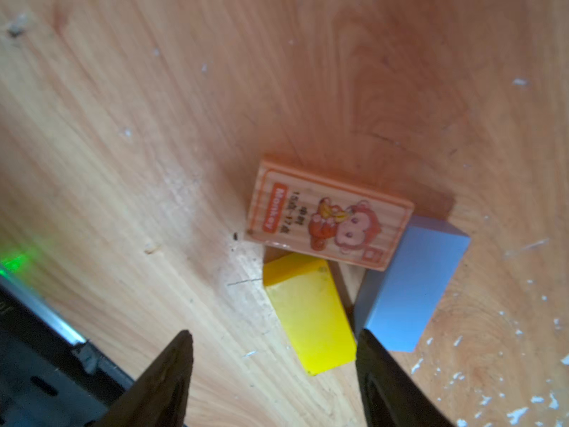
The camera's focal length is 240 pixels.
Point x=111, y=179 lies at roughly 9 cm from the camera.
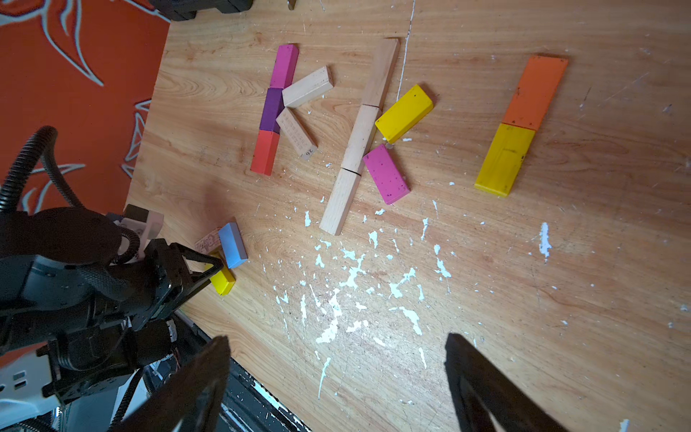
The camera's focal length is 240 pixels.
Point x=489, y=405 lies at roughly 7 cm from the camera.
